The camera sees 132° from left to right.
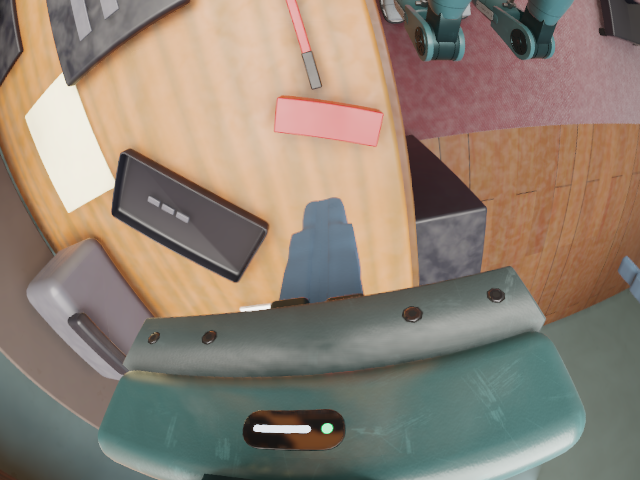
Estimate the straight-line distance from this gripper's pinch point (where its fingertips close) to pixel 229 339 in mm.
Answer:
100

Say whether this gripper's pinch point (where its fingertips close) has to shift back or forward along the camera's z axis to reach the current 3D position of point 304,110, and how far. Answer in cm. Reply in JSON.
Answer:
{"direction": "forward", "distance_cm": 15.5}

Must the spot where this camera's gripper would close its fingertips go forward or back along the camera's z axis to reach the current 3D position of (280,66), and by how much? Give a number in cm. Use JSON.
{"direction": "forward", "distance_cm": 15.3}

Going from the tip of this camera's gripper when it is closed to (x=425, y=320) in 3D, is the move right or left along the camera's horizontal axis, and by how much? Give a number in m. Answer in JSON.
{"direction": "right", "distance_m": 0.019}

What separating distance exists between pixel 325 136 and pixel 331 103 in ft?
0.137

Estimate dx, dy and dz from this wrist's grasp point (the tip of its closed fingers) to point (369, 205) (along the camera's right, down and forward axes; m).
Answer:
(0.071, -0.039, 0.263)

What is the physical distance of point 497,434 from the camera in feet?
0.100

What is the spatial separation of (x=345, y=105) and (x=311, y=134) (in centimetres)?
5.5

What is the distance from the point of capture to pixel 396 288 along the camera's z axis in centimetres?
51.2

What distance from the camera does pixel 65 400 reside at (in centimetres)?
40.2

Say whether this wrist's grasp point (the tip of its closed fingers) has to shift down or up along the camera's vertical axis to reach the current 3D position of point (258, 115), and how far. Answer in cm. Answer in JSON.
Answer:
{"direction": "up", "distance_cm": 15.4}

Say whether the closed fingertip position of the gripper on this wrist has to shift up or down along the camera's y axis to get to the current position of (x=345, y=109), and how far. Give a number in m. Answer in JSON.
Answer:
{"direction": "up", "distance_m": 0.141}

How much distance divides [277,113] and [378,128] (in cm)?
12.4

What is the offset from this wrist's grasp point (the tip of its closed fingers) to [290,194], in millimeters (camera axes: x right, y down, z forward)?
(-48, -54, 258)

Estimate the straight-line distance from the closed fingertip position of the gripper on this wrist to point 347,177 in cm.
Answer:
25.3

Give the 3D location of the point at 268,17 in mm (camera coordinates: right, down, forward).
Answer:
(-64, -278, 266)

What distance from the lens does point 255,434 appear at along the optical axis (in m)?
0.041

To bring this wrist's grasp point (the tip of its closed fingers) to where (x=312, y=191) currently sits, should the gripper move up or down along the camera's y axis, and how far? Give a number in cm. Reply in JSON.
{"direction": "up", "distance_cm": 5.8}

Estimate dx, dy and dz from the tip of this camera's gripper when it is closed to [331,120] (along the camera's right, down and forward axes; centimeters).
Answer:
(1.0, -13.0, 16.1)

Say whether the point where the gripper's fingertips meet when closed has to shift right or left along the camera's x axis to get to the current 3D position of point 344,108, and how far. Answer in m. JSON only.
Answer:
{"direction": "right", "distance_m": 0.025}
